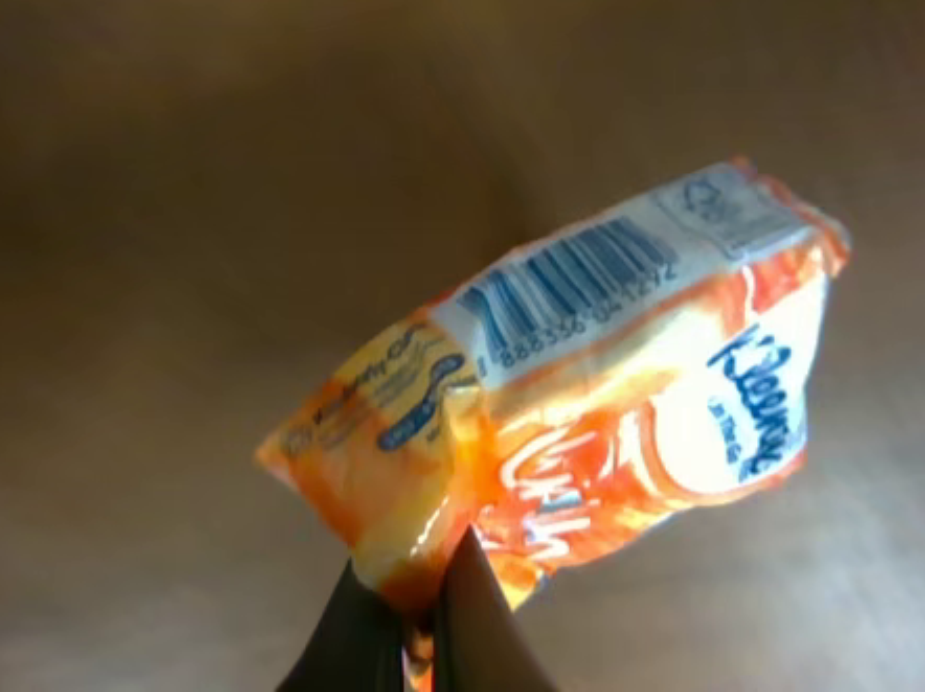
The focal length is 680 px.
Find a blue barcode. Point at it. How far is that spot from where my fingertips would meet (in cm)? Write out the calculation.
Where the fingertips would meet: pixel (418, 557), depth ≈ 9.5 cm
Blue barcode: pixel (545, 295), depth ≈ 8.6 cm
Forward = object depth - fingertip depth = 8.6 - 9.5 = -0.9 cm
Right of the fingertips ≈ 1.6 cm
Down from the fingertips ≈ -3.6 cm
Total distance = √(forward² + right² + down²) = √((-0.9)² + 1.6² + (-3.6)²) = 4.0 cm
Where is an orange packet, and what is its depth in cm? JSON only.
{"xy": [574, 406], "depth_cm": 8.1}
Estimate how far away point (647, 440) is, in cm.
8.8
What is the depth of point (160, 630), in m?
0.163
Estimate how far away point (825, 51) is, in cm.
13.9
